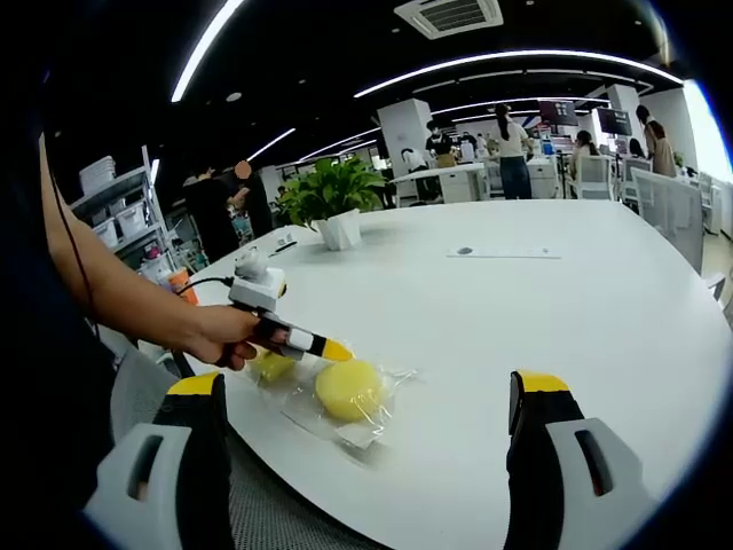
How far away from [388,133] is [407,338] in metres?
5.871

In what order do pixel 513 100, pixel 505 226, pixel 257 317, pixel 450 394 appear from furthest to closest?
pixel 513 100, pixel 505 226, pixel 257 317, pixel 450 394

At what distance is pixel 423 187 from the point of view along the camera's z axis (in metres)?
3.797

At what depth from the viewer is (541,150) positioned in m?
3.516

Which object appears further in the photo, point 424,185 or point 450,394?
point 424,185

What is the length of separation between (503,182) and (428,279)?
2.468 metres

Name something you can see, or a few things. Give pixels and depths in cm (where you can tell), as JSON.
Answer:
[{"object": "grey mesh chair", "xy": [286, 504]}, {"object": "white table", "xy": [550, 309], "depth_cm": 30.1}, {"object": "small dark disc", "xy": [465, 251], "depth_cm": 57.7}, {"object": "round yellow silicone block", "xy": [351, 390], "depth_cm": 24.5}, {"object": "potted plant", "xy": [332, 195], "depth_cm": 70.9}]

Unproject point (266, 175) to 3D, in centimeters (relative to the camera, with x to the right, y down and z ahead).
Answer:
(-241.7, -223.4, 504.7)

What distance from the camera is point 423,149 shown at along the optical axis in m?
4.924

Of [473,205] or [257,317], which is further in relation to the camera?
[473,205]

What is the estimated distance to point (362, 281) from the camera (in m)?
0.584

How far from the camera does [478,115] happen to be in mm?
5161

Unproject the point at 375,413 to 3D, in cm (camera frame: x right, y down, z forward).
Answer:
(0.8, 16.8, 24.9)

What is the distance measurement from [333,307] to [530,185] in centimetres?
269.8

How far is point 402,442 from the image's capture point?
0.671 ft

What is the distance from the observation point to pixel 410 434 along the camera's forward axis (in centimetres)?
21.2

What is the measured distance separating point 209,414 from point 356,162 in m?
0.844

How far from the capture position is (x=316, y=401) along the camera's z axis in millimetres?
285
